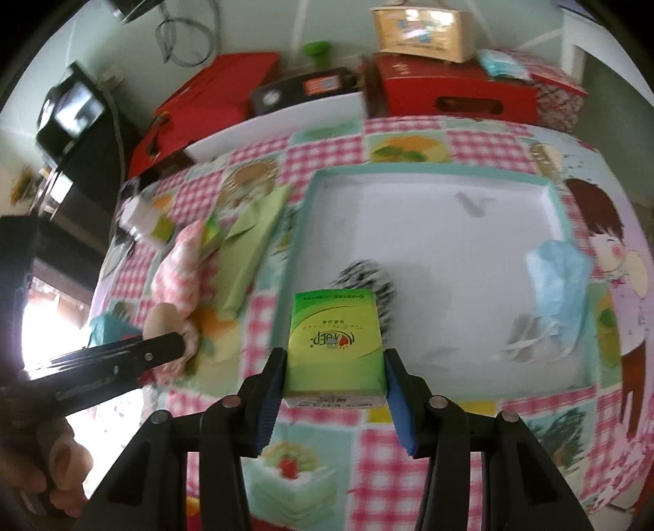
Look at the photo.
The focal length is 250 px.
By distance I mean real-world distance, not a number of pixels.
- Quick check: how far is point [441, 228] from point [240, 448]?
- I'd say 24.7 cm.
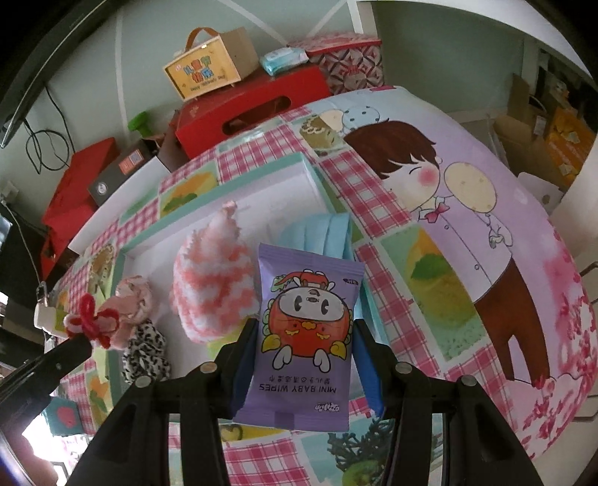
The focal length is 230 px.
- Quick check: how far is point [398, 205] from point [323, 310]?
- I'd say 14.2 cm.
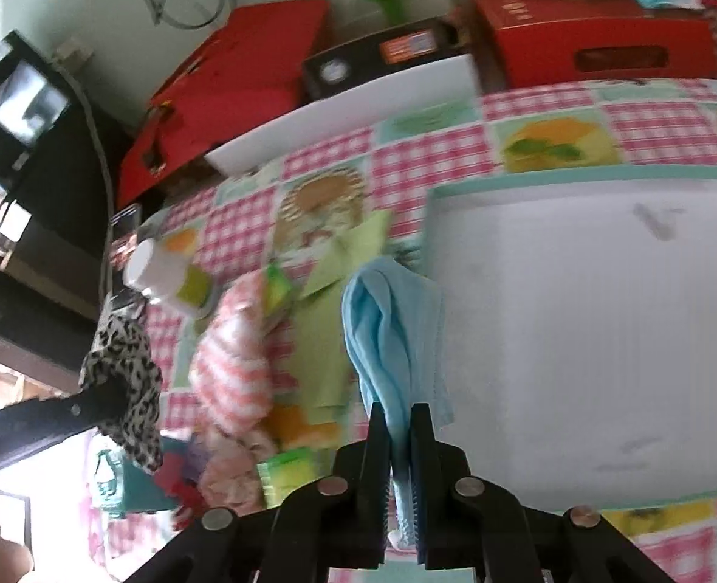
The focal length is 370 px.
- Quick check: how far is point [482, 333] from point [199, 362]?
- I'd say 23.5 cm.
